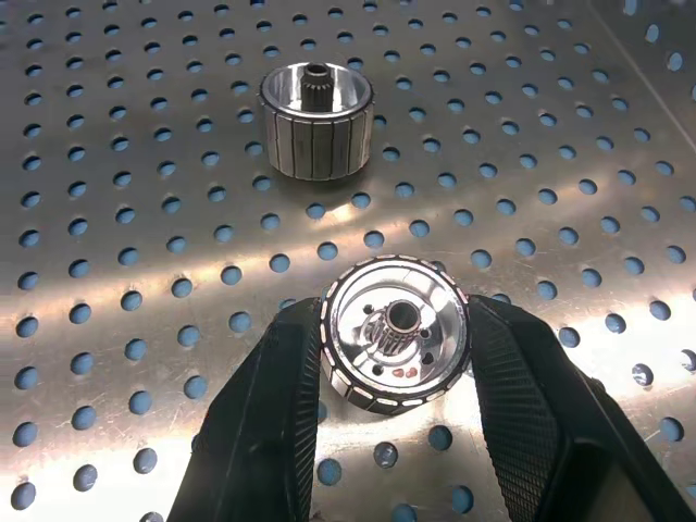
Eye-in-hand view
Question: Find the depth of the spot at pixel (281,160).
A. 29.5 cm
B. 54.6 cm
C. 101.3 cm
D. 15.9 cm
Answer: D

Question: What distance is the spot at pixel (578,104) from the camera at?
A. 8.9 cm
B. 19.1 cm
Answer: B

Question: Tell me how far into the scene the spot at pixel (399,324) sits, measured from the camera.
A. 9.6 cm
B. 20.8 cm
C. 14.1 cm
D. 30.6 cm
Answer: A

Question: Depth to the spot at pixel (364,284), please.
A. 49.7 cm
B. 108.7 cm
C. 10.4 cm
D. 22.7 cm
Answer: C

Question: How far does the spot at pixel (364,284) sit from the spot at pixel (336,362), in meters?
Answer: 0.020 m

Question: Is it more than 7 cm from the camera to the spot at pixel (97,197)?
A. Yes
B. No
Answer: A

